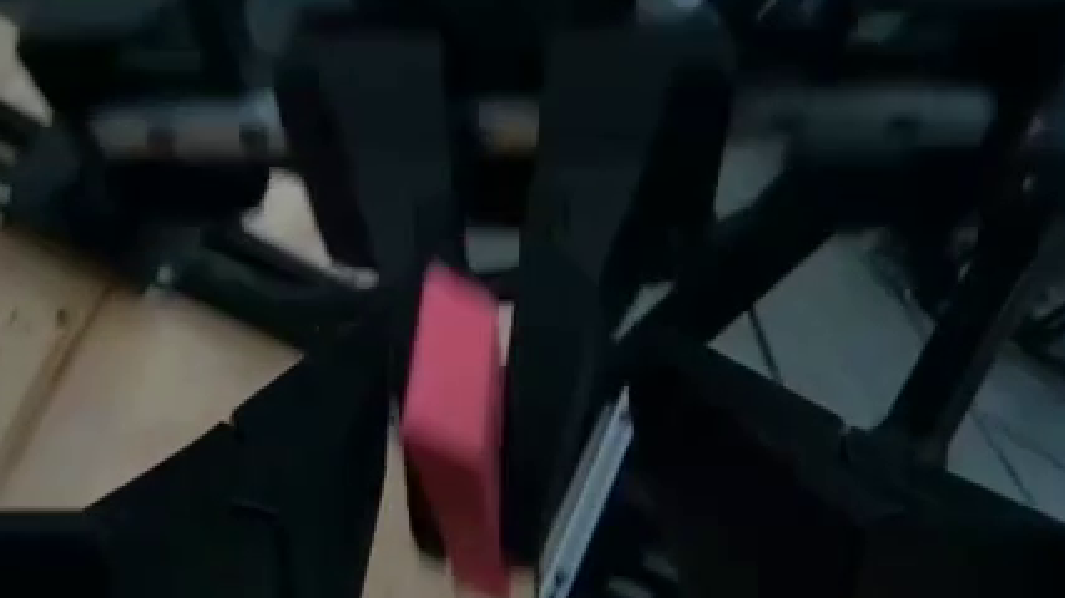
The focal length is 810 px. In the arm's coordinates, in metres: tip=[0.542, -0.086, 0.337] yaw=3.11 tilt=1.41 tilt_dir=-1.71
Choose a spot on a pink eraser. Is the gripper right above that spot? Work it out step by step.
Pink eraser: at (452, 379)
Where the gripper would land: (515, 367)
Error right in the image ≈ -0.013 m
Error up in the image ≈ -0.012 m
Image right, in the arm's axes = (cos(yaw), sin(yaw)) = (cos(3.11), sin(3.11)) = (-1.000, 0.032)
Image up, in the arm's axes = (-sin(yaw), cos(yaw)) = (-0.032, -1.000)
Move = error right × image right + error up × image up = -0.013 × (-1.000, 0.032) + (-0.012) × (-0.032, -1.000) = (0.013, 0.012) m
Goal = tip + move = (0.542, -0.086) + (0.013, 0.012) = (0.555, -0.074) m
Distance to move = √(0.013² + 0.012²) = 0.018 m
Lined up (within 0.02 m)? 0.018 < 0.02, so yes
